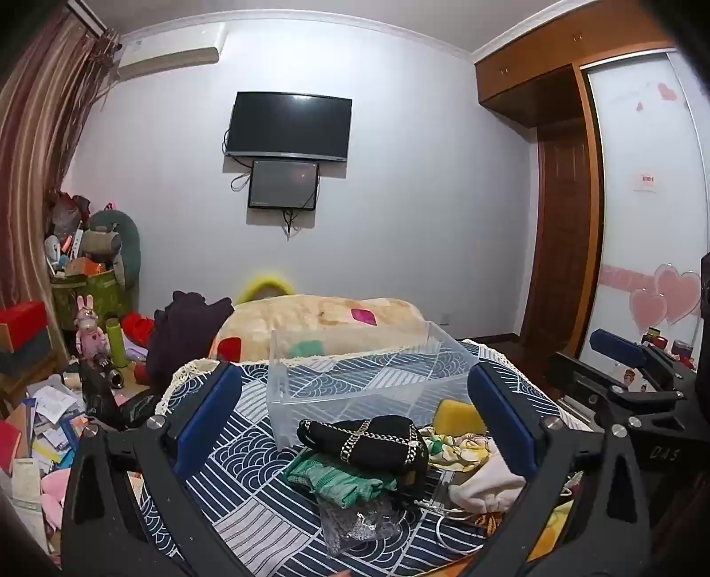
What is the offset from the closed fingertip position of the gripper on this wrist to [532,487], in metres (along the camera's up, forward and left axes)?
(-0.013, -0.089, -0.043)

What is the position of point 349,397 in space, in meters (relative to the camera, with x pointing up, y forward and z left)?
(-0.106, 0.248, 0.005)

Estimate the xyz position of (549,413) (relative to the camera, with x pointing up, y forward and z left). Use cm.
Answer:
(-17.2, 27.2, -26.4)

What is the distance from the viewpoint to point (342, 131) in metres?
1.45

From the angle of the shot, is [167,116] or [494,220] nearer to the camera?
[167,116]

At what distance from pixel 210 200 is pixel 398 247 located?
48.57 inches

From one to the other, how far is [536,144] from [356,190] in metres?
1.82

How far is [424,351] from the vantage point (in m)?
0.46

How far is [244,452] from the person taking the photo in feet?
0.79

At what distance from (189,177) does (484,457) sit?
1791 millimetres

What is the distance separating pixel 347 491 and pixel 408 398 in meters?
0.14

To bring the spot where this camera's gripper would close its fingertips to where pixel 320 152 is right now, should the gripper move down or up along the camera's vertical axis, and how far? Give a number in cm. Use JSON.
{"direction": "up", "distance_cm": 81.8}

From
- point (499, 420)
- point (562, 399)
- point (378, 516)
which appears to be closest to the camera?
point (499, 420)

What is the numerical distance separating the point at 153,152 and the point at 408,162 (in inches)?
66.40

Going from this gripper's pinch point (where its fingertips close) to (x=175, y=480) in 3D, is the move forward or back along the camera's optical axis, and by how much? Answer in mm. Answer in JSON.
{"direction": "back", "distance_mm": 89}

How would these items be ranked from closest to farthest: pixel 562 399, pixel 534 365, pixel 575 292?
pixel 562 399 → pixel 575 292 → pixel 534 365

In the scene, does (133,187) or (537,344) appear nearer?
(133,187)

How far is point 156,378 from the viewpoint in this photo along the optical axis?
57.8 cm

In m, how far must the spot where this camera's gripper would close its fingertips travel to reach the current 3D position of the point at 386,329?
0.30

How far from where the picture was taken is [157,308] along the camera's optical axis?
4.700ft

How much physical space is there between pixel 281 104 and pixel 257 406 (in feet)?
5.32

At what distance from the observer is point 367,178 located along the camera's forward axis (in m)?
1.62

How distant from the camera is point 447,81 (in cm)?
159.0

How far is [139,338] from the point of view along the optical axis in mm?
790

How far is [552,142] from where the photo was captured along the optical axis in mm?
1670

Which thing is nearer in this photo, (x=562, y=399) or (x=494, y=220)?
(x=562, y=399)

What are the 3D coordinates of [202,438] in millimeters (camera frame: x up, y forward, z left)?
(-50, 70, 51)
